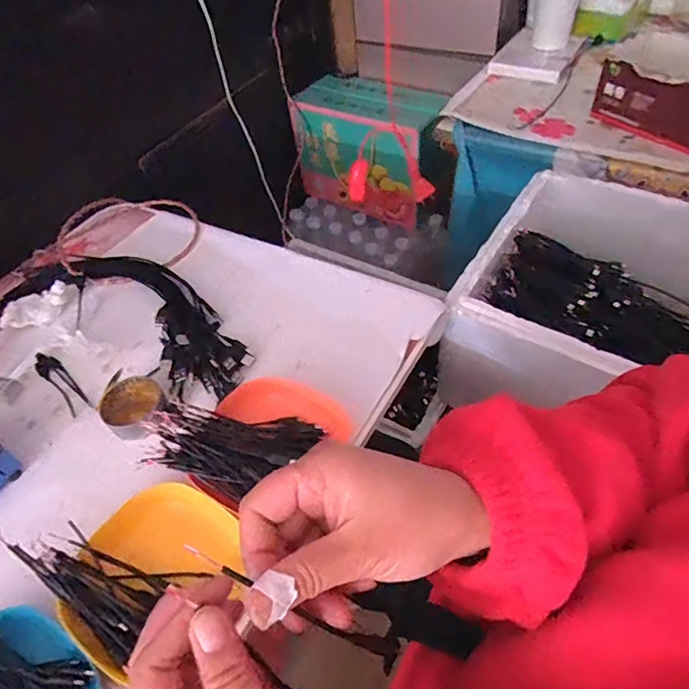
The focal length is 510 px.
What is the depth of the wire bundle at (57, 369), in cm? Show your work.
Opposite edges: (44, 353), (87, 405)
True size ≈ 7.9 cm
Size in pixels = √((87 − 44)² + (405 − 353)²) = 67 px
Depth = focal length × true size / size in pixels = 510 × 7.9 / 67 = 60.1 cm
